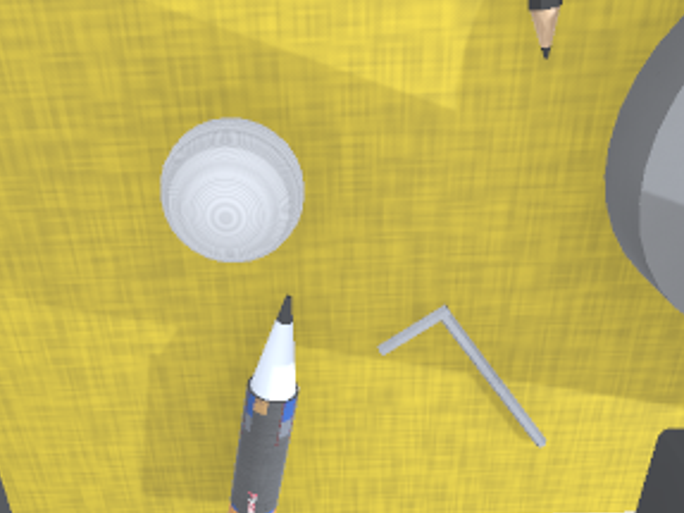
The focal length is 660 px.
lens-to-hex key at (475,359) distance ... 23.2 cm
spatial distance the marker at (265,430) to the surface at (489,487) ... 10.1 cm
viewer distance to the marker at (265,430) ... 22.3 cm
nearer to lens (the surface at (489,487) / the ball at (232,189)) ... The ball at (232,189)
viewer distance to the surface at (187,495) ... 25.8 cm
